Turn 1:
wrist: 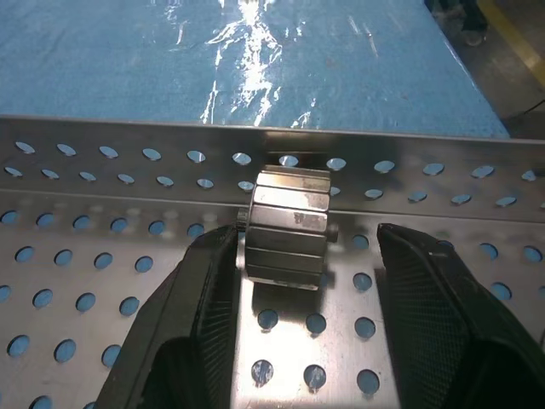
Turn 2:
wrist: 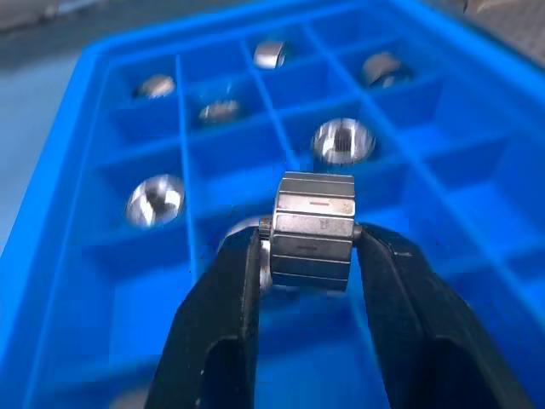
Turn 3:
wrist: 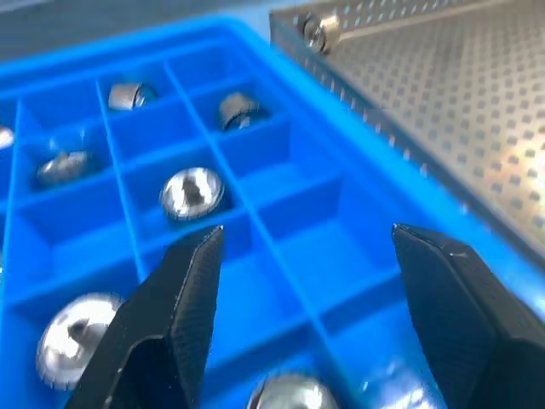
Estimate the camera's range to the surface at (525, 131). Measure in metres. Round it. 0.25 m.
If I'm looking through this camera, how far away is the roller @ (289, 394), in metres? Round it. 0.11 m.
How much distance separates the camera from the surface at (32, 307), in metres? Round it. 0.13 m.
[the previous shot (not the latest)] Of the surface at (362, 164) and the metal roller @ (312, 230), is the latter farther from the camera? No.
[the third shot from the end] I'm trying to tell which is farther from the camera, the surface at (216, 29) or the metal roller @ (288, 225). The surface at (216, 29).
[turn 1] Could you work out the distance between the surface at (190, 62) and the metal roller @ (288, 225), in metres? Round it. 0.13 m.
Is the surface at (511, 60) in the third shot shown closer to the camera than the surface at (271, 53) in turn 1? No.
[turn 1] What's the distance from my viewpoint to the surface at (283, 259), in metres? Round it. 0.09 m.
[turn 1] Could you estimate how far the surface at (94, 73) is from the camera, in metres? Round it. 0.18 m.
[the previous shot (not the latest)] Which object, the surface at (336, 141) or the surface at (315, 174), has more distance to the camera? The surface at (336, 141).
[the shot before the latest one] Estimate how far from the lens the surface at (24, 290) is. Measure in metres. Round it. 0.10 m.
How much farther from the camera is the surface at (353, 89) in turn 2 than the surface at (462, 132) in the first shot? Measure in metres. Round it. 0.06 m.
